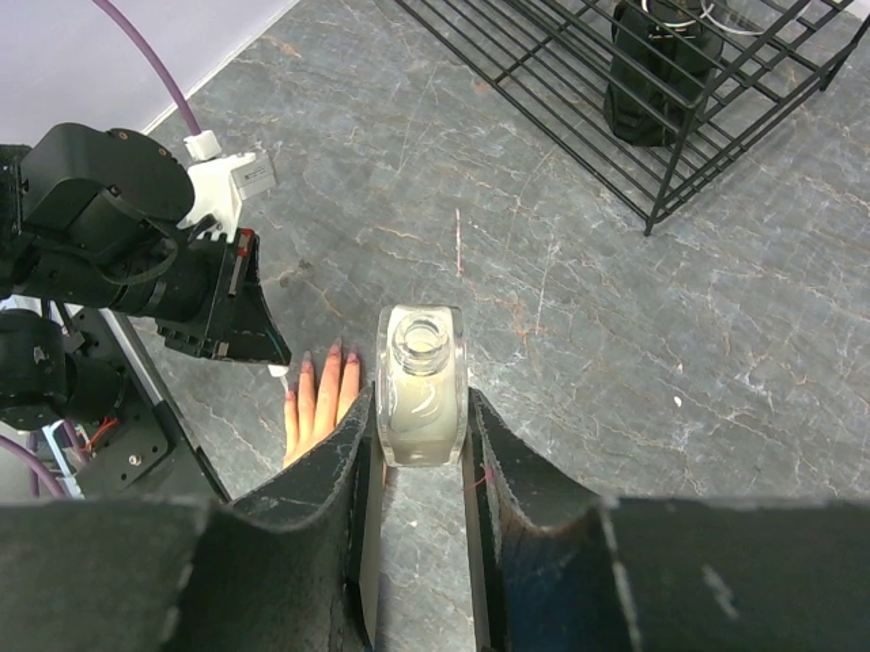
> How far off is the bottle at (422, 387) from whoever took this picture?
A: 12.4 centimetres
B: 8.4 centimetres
A
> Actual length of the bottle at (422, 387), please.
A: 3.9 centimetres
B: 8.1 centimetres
A
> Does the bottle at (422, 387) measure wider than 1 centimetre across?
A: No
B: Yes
B
